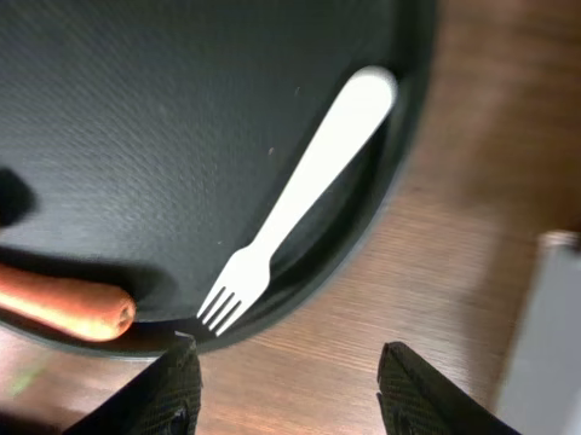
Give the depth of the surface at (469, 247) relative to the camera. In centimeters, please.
20
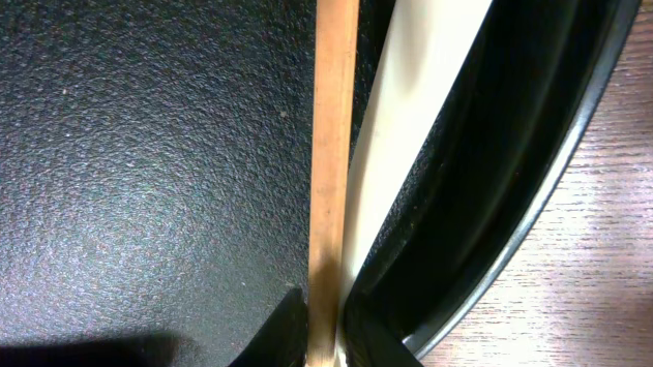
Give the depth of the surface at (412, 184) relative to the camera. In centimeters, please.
9
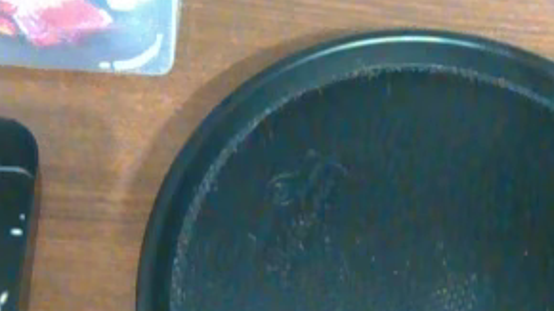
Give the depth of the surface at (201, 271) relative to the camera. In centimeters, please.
34
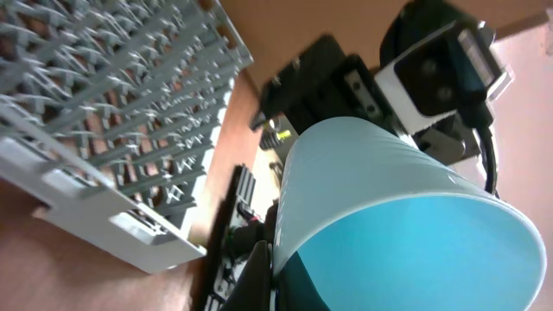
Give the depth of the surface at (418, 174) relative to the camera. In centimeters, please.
7
